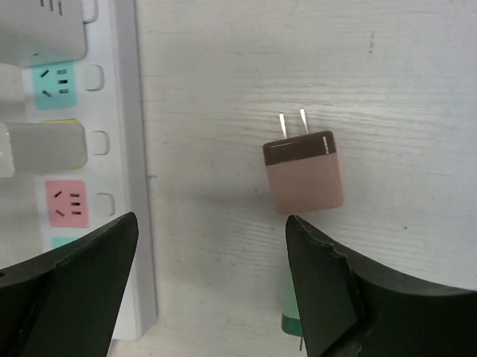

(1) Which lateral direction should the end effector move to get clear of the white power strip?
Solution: right
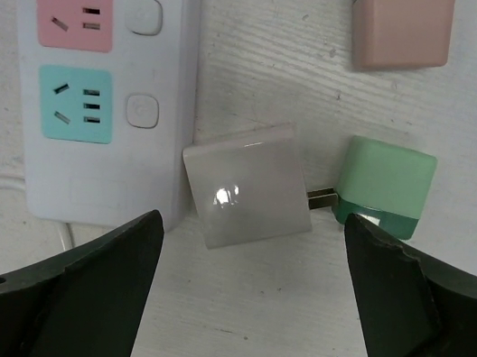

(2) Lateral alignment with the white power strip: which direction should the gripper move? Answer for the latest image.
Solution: left
